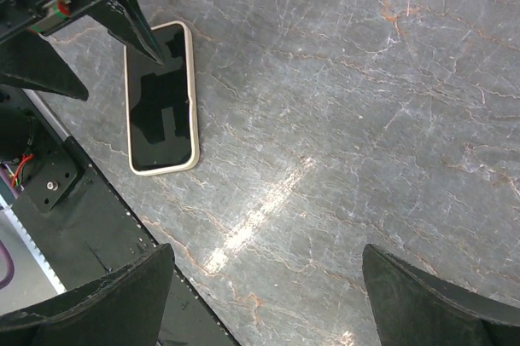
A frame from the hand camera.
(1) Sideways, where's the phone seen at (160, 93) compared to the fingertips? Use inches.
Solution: Should be 4.3 in left.
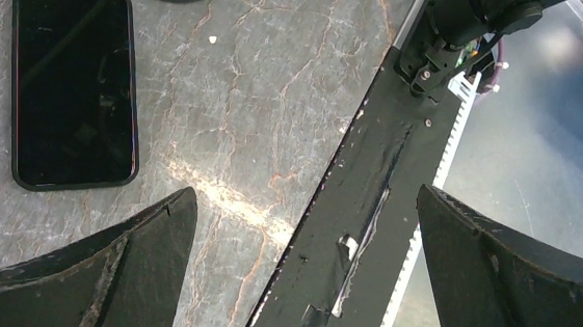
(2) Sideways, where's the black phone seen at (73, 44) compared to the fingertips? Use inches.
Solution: Should be 6.6 in left.
